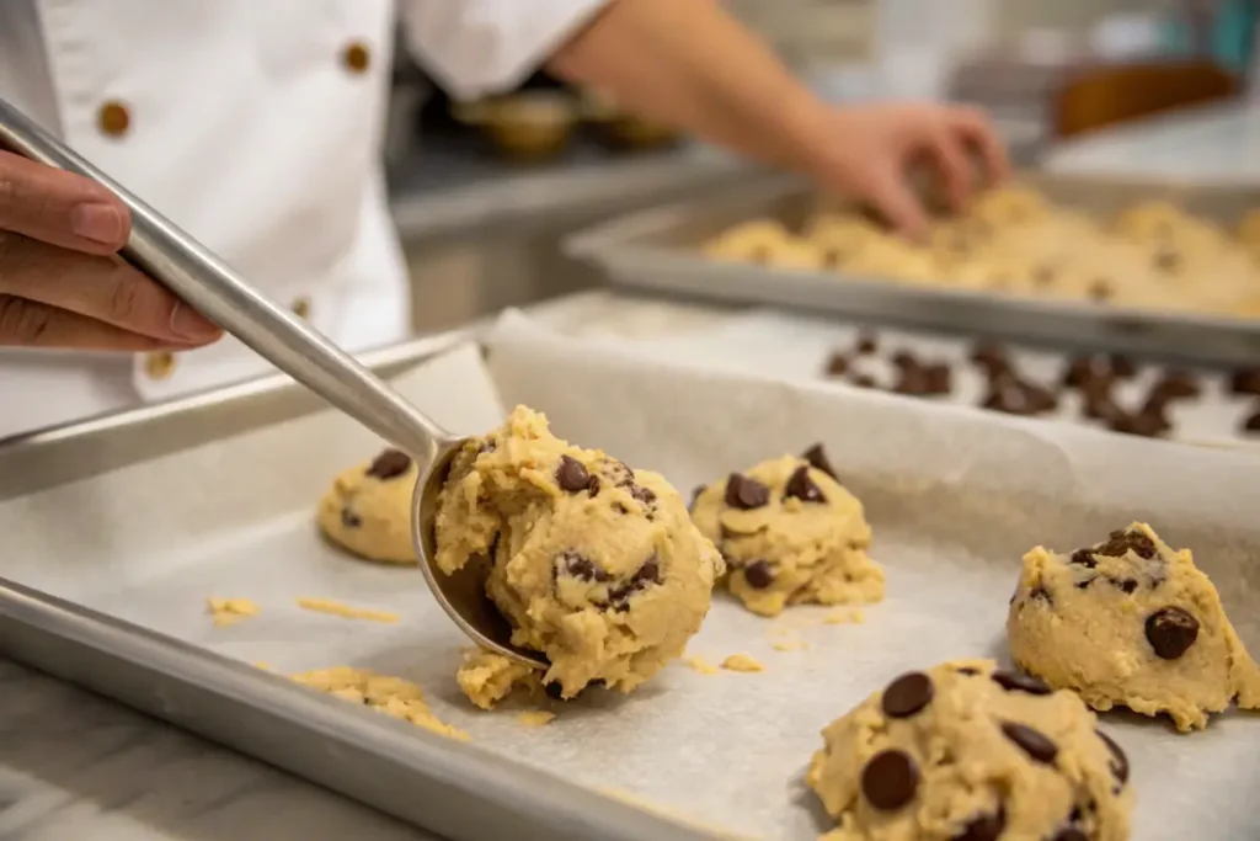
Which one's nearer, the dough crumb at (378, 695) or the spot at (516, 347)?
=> The dough crumb at (378, 695)
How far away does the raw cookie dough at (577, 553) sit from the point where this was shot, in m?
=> Roughly 0.376 m
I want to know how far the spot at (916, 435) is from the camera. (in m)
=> Roughly 0.444 m
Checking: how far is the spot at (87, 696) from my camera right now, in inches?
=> Roughly 14.8 in
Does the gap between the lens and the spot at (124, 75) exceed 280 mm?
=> Yes
